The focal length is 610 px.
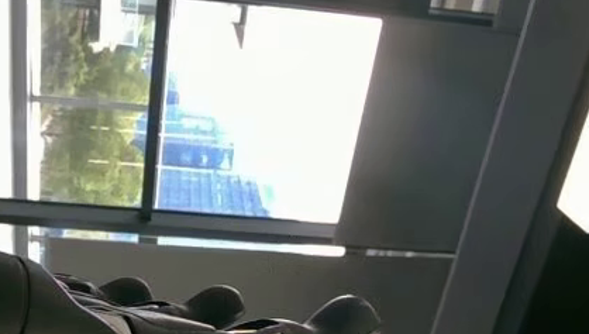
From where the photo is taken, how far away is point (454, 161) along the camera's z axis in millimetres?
2380

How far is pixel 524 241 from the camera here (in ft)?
7.549

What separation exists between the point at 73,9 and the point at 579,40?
170.8cm

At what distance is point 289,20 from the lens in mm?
2198

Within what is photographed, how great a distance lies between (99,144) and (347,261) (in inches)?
42.01

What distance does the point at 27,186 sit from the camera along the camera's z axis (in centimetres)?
232.1

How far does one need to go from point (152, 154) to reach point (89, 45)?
0.482 m

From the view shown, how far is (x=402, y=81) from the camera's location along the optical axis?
2.255 metres

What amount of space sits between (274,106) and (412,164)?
22.26 inches

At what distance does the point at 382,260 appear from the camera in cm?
244.7

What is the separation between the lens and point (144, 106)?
2255mm

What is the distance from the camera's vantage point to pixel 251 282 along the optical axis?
2.420 meters

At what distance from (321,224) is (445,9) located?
3.118 feet

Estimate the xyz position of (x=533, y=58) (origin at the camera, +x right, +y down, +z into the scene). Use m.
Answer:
(0.767, -0.355, 2.047)

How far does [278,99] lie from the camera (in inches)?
91.04

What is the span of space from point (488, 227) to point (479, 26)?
716 millimetres

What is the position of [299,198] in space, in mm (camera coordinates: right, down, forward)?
(13, 122, 2477)

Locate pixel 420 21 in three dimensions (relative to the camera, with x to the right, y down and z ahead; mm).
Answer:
(441, -516, 2184)
